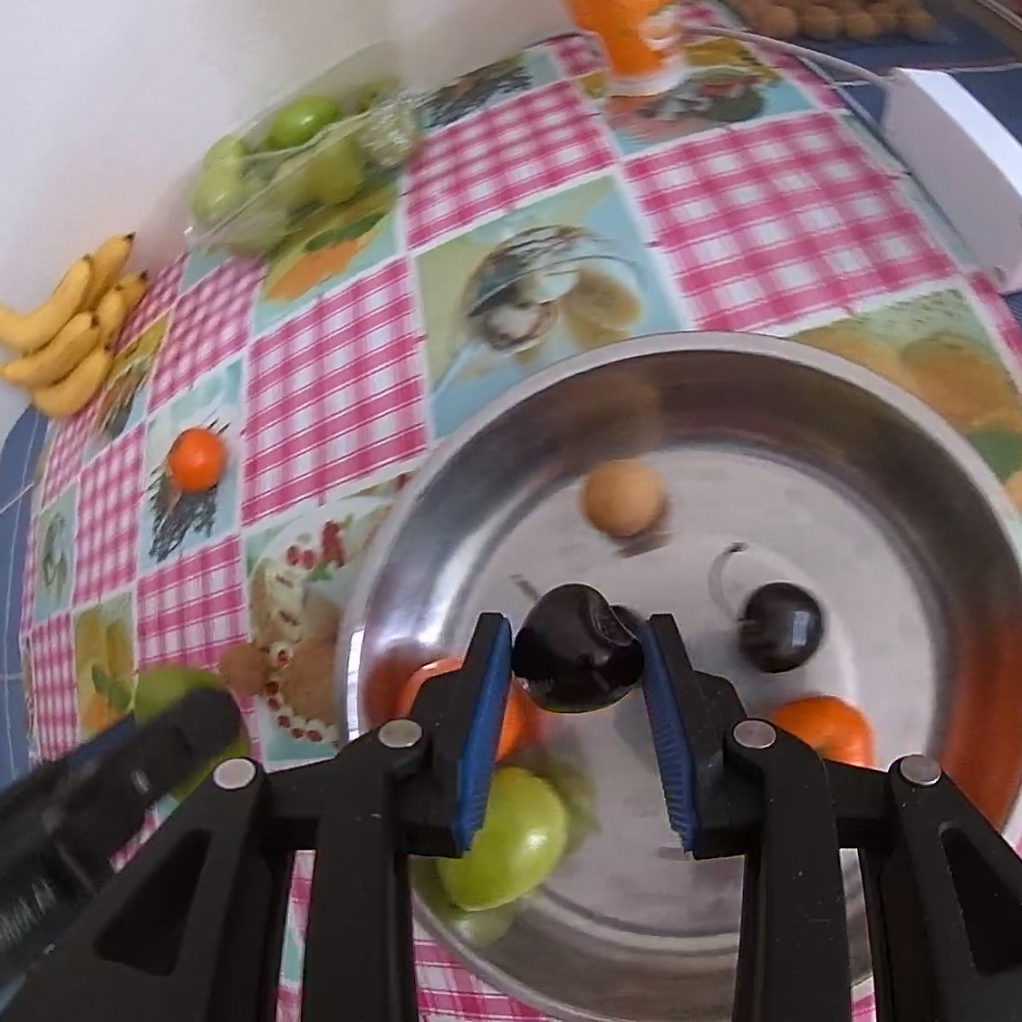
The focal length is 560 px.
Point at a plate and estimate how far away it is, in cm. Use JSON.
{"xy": [968, 570], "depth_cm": 13.9}
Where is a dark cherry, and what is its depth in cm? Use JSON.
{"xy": [578, 647], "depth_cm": 10.9}
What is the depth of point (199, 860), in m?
0.049
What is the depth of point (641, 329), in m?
0.221
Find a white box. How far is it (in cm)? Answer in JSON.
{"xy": [981, 180], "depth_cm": 15.6}
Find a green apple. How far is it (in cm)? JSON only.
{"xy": [508, 846], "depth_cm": 14.2}
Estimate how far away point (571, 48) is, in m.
0.314
